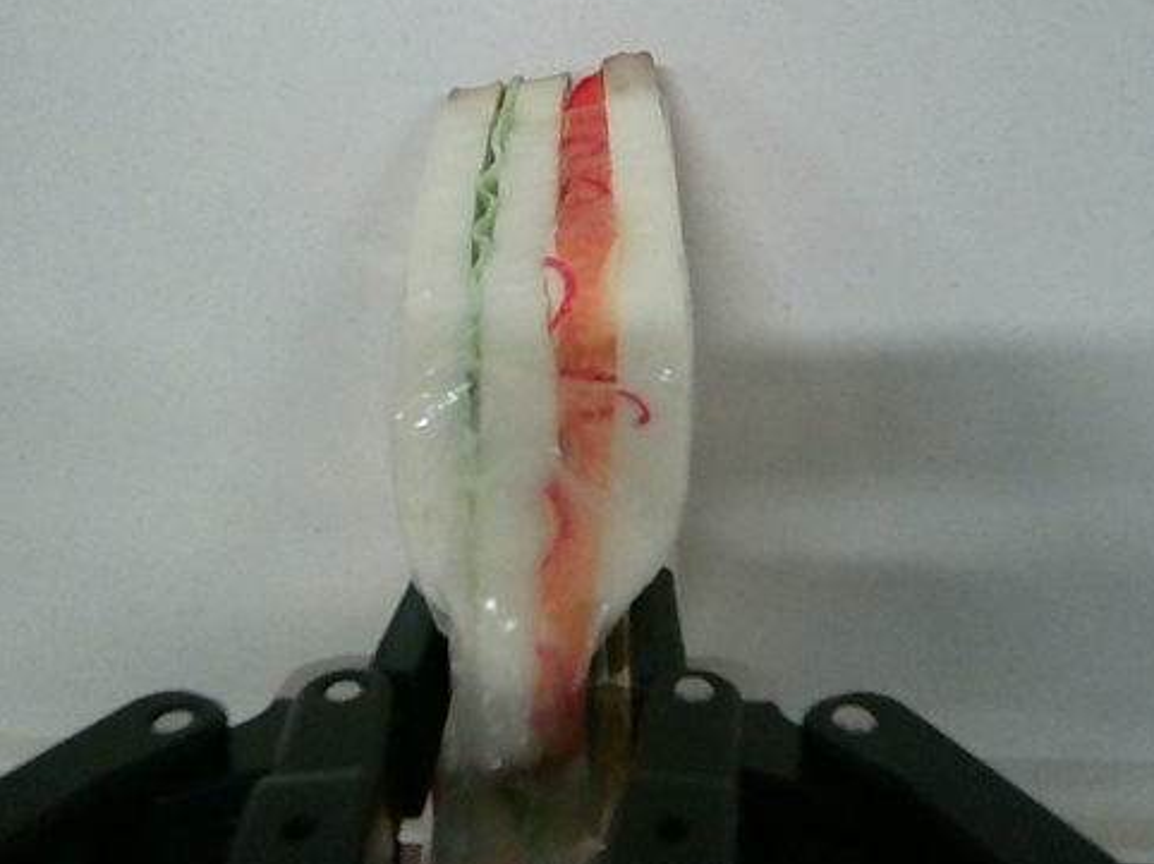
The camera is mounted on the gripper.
Prompt: Can you estimate how wide the sandwich actually is, in cm? Round it. Return JSON.
Response: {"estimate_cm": 4}

